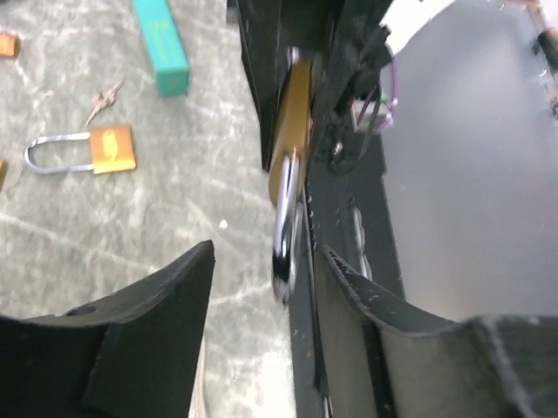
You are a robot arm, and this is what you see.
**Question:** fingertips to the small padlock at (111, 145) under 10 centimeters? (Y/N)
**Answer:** N

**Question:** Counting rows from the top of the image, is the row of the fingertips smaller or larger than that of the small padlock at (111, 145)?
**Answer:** larger

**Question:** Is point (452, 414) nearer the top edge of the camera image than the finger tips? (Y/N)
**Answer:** N

